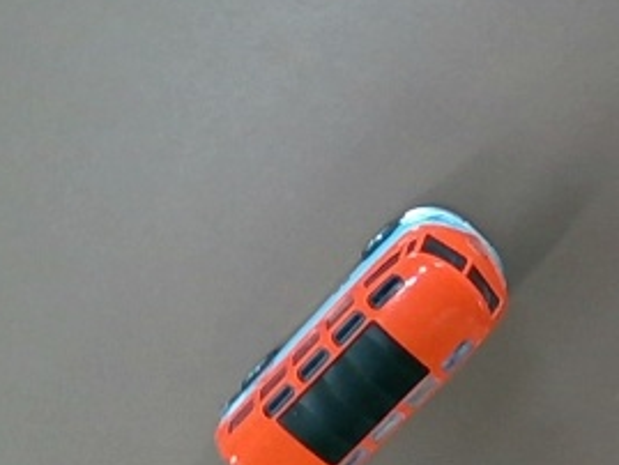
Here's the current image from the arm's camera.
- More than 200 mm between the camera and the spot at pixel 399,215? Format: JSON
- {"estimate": true}
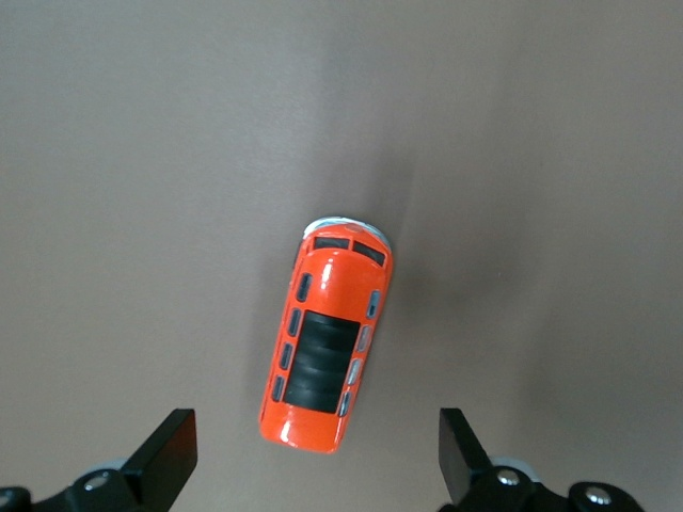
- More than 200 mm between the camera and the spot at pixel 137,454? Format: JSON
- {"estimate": false}
